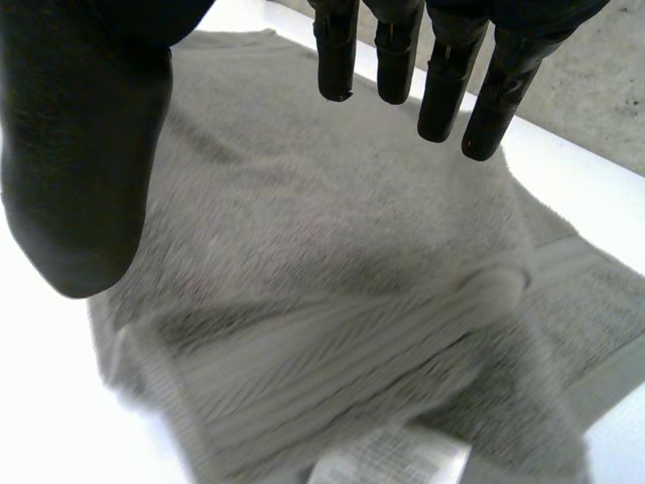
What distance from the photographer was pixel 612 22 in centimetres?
51.7

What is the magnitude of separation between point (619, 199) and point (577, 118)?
15.6 centimetres

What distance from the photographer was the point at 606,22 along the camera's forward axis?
52.1 centimetres

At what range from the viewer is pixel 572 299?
0.352 metres

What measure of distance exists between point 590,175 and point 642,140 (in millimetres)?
94

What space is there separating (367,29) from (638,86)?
1.540 feet

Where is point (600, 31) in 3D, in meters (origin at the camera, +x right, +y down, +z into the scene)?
(0.378, -0.278, 0.528)

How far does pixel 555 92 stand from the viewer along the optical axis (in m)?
0.586

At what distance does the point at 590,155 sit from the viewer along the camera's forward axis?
563mm

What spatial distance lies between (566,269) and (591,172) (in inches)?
8.99

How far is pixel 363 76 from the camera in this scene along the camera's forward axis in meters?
0.596

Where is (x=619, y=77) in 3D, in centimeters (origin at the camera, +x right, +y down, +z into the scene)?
(40.4, -21.7, 52.8)

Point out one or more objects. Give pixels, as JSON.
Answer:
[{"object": "white label", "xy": [388, 464]}]

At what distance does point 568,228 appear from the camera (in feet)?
1.391

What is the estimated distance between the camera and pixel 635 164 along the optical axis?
0.544m
